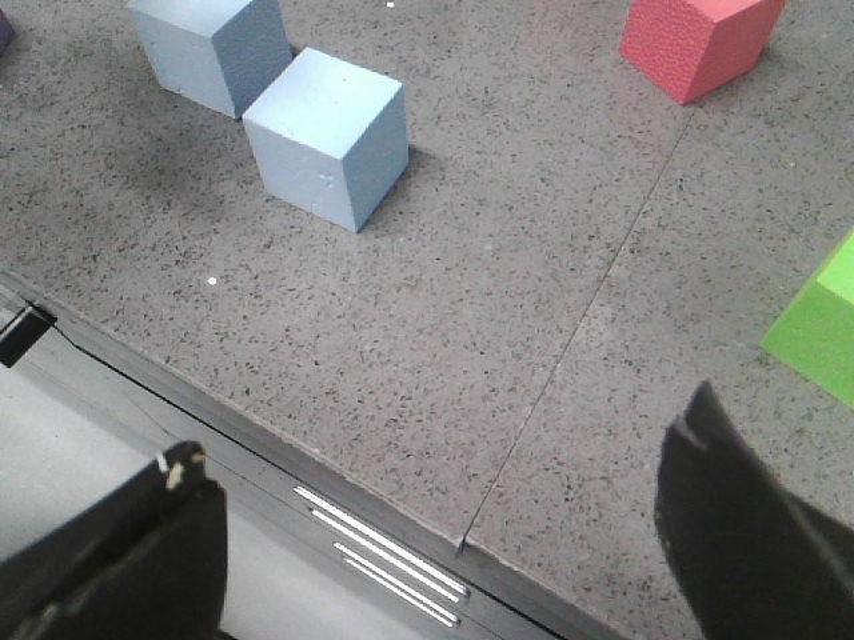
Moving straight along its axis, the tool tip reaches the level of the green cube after 0.174 meters.
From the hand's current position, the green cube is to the right.
